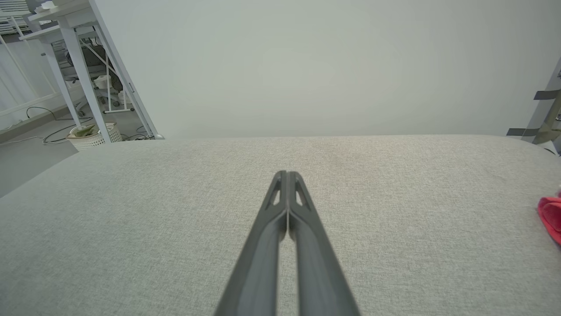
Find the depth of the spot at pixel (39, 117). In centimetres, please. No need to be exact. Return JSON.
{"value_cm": 200}
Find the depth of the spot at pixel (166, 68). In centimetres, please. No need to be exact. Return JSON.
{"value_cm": 70}
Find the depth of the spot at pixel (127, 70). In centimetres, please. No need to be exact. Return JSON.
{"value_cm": 75}
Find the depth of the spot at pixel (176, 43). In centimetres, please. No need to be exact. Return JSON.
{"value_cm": 64}
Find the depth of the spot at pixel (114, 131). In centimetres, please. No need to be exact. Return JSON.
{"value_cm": 137}
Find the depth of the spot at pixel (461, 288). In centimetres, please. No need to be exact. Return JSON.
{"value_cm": 18}
